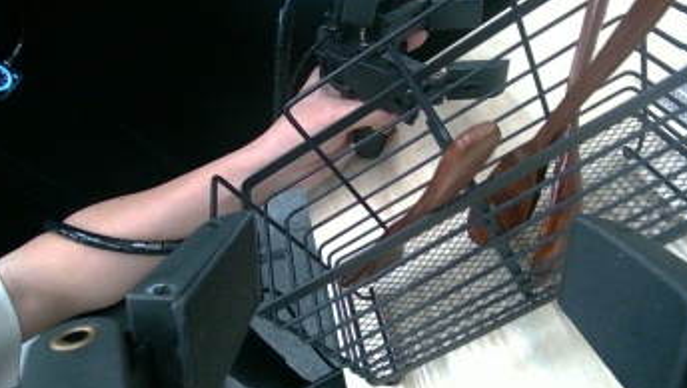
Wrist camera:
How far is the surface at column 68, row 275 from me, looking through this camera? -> around 36.0 cm
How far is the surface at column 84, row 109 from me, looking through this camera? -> around 108.0 cm
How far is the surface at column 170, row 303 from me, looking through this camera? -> around 6.4 cm
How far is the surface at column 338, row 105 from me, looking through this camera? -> around 30.7 cm
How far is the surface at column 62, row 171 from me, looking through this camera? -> around 105.3 cm
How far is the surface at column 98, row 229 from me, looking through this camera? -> around 35.6 cm
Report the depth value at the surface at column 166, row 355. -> around 6.6 cm
